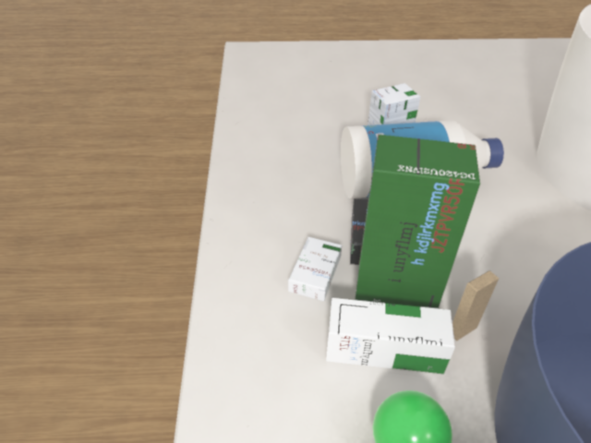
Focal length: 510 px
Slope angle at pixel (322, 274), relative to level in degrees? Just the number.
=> 0
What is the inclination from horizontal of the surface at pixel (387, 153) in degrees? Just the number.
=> 0
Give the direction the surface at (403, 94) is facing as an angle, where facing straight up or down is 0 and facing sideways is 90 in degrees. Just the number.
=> 1
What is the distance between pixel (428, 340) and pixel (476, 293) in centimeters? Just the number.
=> 5
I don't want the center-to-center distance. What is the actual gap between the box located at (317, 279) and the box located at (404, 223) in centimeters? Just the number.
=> 2
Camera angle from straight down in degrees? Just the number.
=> 46
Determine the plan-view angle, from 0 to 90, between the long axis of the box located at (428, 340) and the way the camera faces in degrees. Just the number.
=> 83
